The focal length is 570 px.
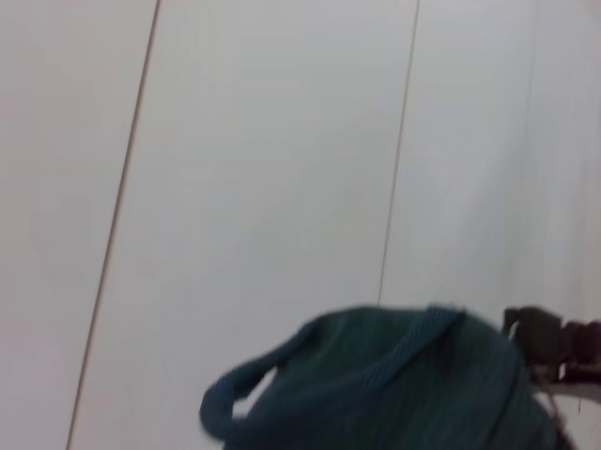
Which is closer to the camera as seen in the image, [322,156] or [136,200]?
[136,200]

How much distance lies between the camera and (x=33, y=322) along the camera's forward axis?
43.5 cm

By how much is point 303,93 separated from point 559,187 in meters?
0.735

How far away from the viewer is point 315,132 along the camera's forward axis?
0.656m

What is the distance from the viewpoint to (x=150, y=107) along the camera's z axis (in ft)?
1.659

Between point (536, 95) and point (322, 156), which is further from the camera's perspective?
point (536, 95)

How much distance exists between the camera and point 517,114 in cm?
102.9

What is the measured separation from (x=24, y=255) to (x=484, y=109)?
75.2 cm

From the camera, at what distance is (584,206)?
125.6cm

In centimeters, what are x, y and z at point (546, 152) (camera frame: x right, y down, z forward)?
(48.6, -14.6, 111.5)

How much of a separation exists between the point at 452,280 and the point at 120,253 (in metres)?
0.542

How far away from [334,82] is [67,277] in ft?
1.264

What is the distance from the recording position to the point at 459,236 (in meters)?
0.881

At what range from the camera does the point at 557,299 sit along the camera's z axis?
114.2 cm

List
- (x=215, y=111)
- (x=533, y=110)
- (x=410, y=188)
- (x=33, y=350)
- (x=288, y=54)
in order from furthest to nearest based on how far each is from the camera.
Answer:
(x=533, y=110) > (x=410, y=188) > (x=288, y=54) > (x=215, y=111) > (x=33, y=350)

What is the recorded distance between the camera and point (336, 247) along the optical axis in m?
0.679

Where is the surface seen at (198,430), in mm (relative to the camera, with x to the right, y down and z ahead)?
(-90, 190, 539)

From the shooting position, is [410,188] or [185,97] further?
[410,188]

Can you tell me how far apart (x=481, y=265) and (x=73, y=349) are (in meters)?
0.670

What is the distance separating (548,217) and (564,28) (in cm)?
40.4

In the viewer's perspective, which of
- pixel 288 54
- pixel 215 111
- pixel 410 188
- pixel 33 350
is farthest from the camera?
pixel 410 188

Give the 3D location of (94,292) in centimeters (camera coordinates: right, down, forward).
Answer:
(-16.2, 5.2, 46.7)

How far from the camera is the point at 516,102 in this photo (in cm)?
102.6
